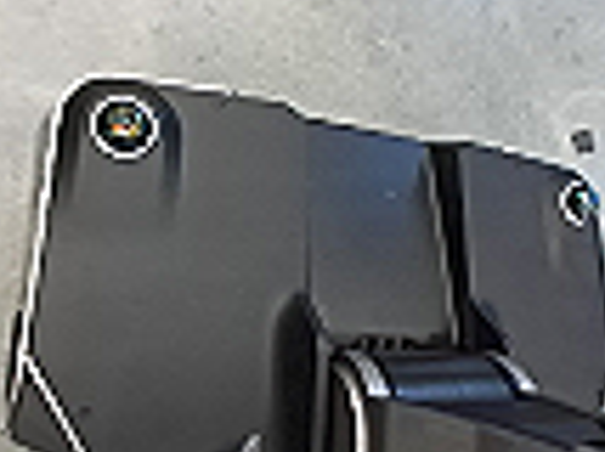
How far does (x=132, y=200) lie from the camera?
1.450 feet

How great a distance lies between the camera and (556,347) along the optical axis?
588mm

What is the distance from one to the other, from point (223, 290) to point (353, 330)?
0.14 m

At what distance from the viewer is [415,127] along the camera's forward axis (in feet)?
3.05

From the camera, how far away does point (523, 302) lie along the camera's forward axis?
58.2 cm

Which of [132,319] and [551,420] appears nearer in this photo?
[551,420]

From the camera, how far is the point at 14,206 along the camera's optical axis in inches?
27.78

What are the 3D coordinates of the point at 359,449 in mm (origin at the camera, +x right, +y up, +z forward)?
(43, -169, 384)

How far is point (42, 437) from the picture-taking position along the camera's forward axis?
40.6cm

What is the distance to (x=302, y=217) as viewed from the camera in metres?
0.49

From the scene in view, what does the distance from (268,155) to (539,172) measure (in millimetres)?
364

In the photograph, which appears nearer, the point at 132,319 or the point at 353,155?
the point at 132,319

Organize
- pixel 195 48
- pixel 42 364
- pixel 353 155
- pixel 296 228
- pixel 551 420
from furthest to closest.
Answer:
1. pixel 195 48
2. pixel 353 155
3. pixel 296 228
4. pixel 42 364
5. pixel 551 420

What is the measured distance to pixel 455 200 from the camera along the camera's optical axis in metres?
0.59

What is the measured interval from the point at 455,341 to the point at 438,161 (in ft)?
0.72

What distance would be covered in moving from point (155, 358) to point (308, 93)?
0.57 metres

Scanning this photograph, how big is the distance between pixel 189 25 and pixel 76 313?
556mm

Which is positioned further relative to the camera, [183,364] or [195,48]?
[195,48]

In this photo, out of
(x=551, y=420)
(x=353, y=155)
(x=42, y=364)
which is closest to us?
(x=551, y=420)

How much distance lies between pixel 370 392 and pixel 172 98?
308 millimetres

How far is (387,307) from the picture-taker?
543 millimetres

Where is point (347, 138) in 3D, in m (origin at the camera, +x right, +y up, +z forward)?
(0.053, 0.102, 0.595)

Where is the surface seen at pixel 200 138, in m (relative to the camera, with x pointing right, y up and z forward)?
(-0.092, 0.080, 0.475)
